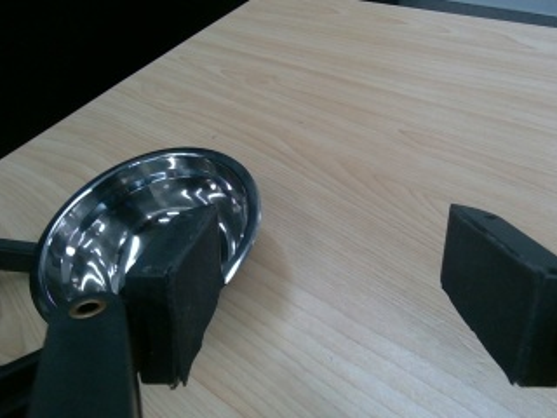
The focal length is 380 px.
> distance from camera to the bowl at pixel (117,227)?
around 26.2 centimeters
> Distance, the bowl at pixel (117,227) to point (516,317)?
around 24.7 centimeters
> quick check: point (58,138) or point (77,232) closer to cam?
point (77,232)
